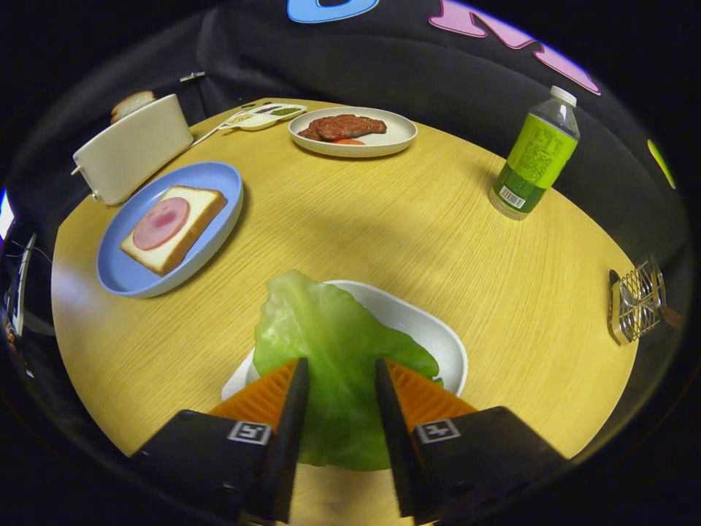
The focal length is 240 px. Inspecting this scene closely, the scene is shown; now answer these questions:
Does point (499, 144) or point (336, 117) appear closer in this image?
point (336, 117)

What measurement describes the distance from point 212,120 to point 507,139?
73.5cm

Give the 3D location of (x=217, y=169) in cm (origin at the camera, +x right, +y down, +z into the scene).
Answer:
(-16.2, -13.3, 24.0)

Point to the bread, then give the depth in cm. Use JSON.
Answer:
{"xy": [189, 235], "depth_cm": 19.3}

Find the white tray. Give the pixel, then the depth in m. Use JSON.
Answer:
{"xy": [434, 329], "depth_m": 0.163}

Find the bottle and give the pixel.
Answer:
[536,157]

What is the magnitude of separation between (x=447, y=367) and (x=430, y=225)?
15.7 cm

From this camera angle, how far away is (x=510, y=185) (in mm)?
227

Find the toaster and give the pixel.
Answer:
(130, 150)

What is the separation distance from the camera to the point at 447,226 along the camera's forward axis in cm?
23.7

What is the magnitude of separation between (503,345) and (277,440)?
183 millimetres

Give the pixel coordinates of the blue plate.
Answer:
(127, 274)

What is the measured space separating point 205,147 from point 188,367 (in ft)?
1.453

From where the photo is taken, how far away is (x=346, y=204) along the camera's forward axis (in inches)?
9.74

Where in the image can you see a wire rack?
[637,302]

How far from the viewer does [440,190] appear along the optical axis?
276 millimetres

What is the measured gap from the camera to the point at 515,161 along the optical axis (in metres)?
0.202

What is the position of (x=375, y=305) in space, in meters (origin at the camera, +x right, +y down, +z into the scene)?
(0.019, 0.035, 0.172)

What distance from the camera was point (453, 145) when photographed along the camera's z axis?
36.3 centimetres

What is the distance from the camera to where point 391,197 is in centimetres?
25.9

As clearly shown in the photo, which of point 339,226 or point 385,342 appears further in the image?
point 339,226

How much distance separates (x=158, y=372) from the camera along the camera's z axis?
0.132 metres

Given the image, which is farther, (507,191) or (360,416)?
(507,191)
